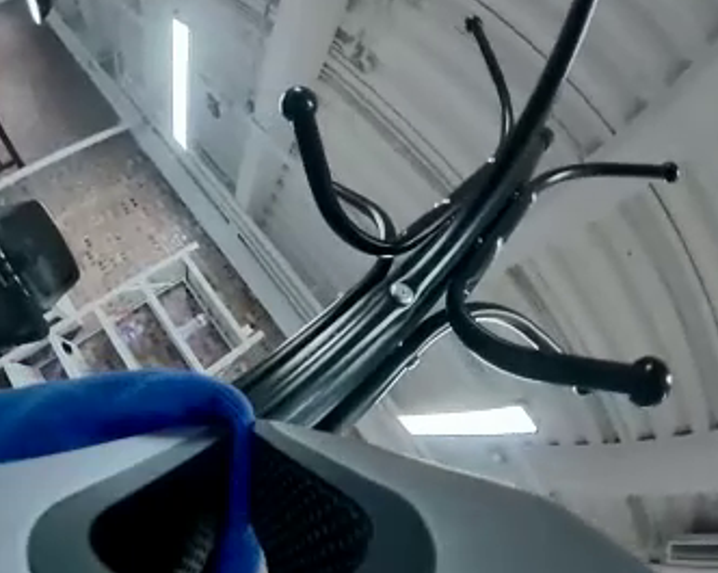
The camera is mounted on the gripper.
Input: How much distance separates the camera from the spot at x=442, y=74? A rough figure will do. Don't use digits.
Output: Five feet
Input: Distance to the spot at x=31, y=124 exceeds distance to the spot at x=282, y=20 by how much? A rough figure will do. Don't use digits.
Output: Three feet
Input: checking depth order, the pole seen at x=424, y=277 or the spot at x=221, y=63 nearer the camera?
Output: The pole seen at x=424, y=277
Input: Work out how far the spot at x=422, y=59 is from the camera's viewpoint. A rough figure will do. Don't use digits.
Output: Five feet
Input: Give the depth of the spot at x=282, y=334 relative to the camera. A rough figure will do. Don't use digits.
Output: Eleven feet
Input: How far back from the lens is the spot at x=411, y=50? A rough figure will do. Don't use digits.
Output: Five feet
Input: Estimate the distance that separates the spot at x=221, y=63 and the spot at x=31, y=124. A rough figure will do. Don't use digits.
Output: Nine feet
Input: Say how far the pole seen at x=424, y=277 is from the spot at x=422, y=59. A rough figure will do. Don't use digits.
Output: Six feet
